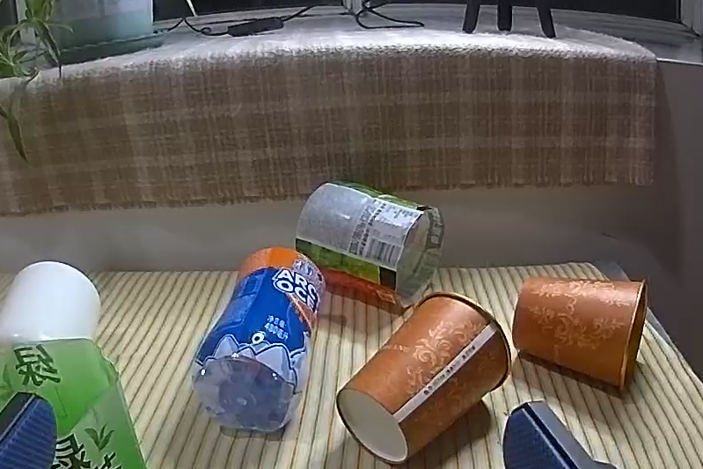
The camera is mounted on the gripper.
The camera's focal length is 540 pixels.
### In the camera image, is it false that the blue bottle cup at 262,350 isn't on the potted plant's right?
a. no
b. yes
b

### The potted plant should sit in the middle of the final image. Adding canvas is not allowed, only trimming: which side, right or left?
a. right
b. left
a

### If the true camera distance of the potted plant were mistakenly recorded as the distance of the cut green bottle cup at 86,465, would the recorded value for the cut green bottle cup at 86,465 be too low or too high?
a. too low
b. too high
b

